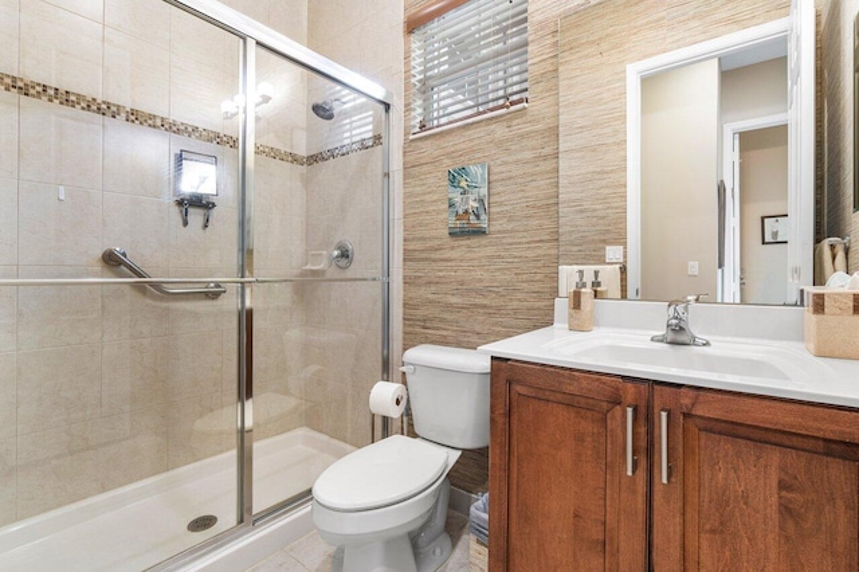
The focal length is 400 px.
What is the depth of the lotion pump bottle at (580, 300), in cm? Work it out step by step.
Edge pixels: (581, 269), (580, 331)
True size ≈ 21.7 cm
Size in pixels = √((581 − 580)² + (331 − 269)²) = 62 px
Distance = focal length × true size / size in pixels = 400 × 21.7 / 62 = 140.0 cm
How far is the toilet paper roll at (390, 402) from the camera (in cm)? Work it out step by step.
Edge pixels: (368, 399), (407, 399)
True size ≈ 16.4 cm
Size in pixels = 407 − 368 = 39 px
Distance = focal length × true size / size in pixels = 400 × 16.4 / 39 = 168.2 cm
